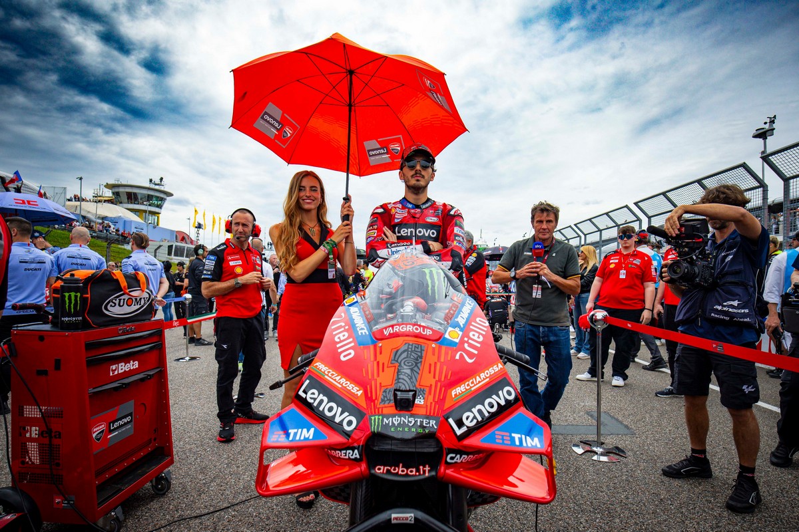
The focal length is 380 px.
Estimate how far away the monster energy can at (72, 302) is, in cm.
210.9
